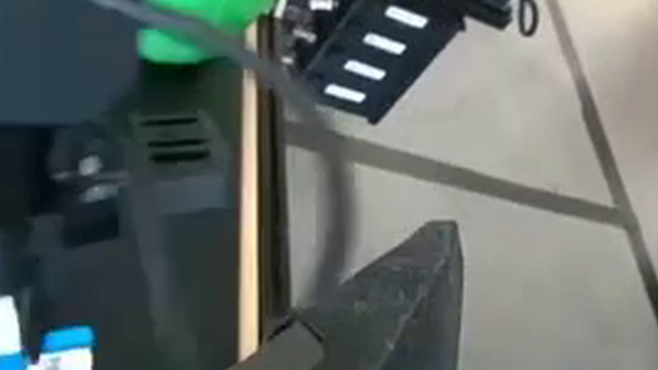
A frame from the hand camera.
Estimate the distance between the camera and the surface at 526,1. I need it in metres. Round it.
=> 0.8 meters
